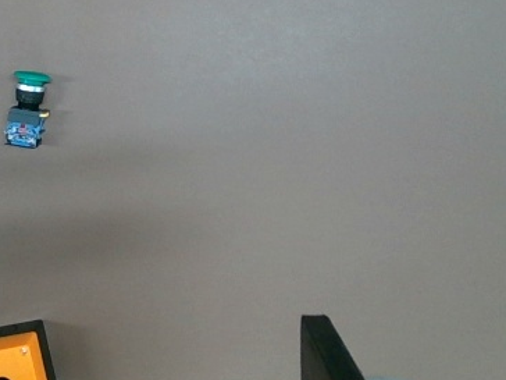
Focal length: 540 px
In gripper coordinates, how is the button at 28,106 offset from the fingertips? Answer in centimeters. Positive means right and up and forward.
[-14.4, +3.7, +41.4]
